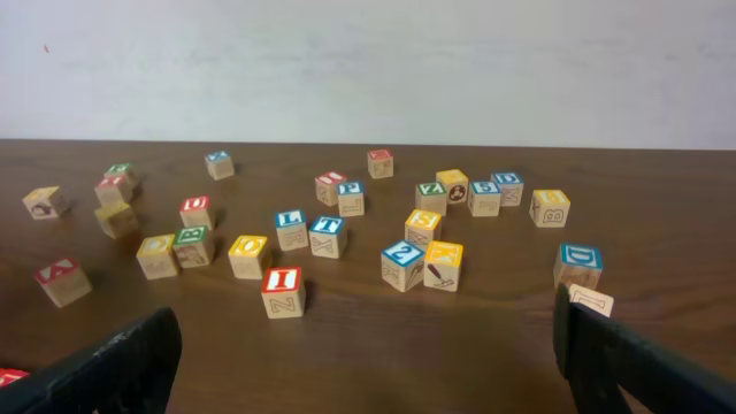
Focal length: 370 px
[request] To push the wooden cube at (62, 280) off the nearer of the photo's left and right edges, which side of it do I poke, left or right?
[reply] right
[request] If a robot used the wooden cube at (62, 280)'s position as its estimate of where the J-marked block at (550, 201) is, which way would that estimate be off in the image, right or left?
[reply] left
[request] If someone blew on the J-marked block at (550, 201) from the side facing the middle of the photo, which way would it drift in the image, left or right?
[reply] right
